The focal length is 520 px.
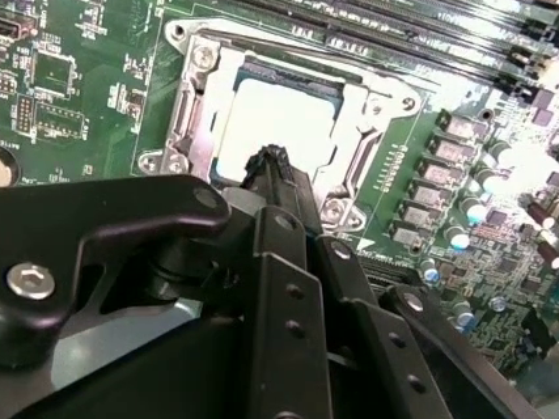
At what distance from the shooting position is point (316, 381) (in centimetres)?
7.5

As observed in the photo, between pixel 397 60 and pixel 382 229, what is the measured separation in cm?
7.5

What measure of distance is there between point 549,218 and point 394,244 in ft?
0.21

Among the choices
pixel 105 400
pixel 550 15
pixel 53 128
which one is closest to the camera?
pixel 105 400

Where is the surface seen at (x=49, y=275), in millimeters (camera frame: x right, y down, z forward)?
(-34, 10, 73)

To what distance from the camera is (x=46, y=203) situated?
0.284 ft

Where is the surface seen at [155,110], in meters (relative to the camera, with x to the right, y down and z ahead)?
(-0.051, -0.041, 0.212)

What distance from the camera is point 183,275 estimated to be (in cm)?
11.0

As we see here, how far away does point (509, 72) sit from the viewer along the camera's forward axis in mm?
203

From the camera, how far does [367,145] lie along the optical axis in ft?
0.71

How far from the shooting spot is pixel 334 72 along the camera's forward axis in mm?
203

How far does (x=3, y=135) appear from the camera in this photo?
0.708ft

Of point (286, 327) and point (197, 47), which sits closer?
point (286, 327)

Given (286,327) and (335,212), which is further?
(335,212)

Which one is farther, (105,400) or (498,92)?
(498,92)

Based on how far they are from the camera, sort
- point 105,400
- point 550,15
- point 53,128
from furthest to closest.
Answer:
point 53,128, point 550,15, point 105,400

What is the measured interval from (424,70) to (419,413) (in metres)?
0.16

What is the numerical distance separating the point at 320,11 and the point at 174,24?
0.179 feet

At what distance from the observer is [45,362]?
2.88 inches

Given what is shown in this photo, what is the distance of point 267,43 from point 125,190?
11.6 centimetres

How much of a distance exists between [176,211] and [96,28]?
126 mm

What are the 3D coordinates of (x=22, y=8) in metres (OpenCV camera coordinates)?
(-0.098, -0.077, 0.192)

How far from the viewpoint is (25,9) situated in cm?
19.2
